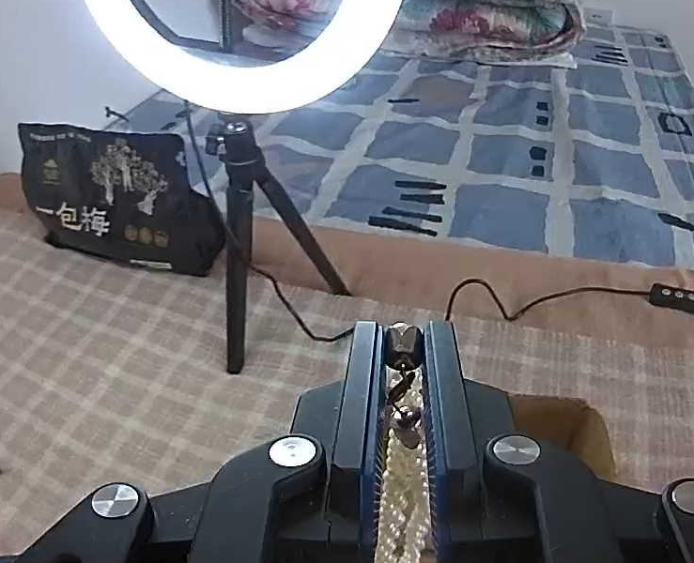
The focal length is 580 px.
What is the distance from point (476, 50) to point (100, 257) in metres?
0.799

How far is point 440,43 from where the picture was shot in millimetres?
1049

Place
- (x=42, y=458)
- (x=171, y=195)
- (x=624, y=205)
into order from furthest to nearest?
1. (x=624, y=205)
2. (x=171, y=195)
3. (x=42, y=458)

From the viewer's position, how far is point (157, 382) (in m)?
0.473

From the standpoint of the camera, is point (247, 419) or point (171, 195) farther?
point (171, 195)

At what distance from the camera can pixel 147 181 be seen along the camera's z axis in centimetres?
53.3

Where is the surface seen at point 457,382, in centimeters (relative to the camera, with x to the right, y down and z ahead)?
(2.0, 1.8, 10.2)

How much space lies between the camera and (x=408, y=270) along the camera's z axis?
56.8cm

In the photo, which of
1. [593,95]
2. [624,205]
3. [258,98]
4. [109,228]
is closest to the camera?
[258,98]

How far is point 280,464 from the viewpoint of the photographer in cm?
8.3

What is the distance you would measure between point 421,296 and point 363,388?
1.456 ft

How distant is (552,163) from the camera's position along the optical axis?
0.743 meters

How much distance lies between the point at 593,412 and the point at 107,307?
0.446 metres

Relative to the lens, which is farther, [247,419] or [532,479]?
[247,419]

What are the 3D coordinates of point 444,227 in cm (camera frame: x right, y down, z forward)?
(11.0, -6.0, 64.5)

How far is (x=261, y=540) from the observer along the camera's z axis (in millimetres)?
69

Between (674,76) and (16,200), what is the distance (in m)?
1.203

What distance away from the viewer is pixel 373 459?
0.282ft

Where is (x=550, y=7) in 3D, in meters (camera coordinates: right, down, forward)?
(0.376, -0.504, 0.939)

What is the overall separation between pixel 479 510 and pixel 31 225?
71.6 cm

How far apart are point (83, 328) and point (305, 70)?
1.122ft

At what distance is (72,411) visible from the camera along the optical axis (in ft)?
1.464

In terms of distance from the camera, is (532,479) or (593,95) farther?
(593,95)
